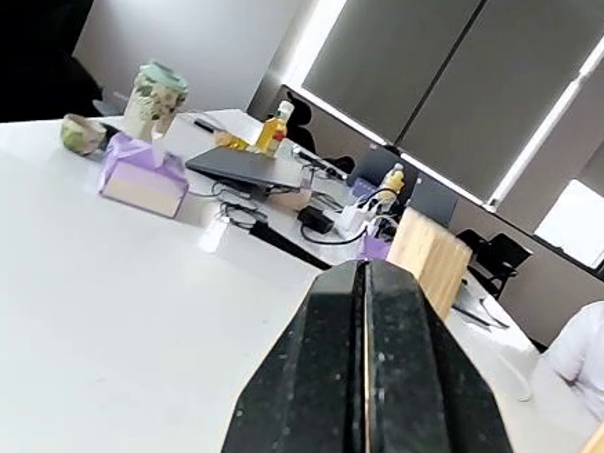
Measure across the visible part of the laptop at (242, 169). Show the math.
True size ≈ 24.0 cm
Edge pixels: (189, 158), (300, 181)
Size in the image = sqrt((300 - 189)^2 + (181 - 158)^2) = 113 px
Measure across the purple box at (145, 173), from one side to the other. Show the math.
True size ≈ 8.6 cm
Edge pixels: (134, 206), (154, 148)
Size in the image = sqrt((154 - 134)^2 + (206 - 148)^2) = 61 px
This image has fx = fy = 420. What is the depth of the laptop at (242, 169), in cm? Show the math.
Distance = focal length * true size / size in the image = 420 * 24.0 / 113 = 89.2 cm
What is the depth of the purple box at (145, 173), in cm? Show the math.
Distance = focal length * true size / size in the image = 420 * 8.6 / 61 = 59.2 cm
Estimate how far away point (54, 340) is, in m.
0.317
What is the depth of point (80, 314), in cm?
35.4
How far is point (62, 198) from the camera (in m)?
0.498
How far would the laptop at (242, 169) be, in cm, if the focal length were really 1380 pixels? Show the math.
Distance = focal length * true size / size in the image = 1380 * 24.0 / 113 = 293.1 cm
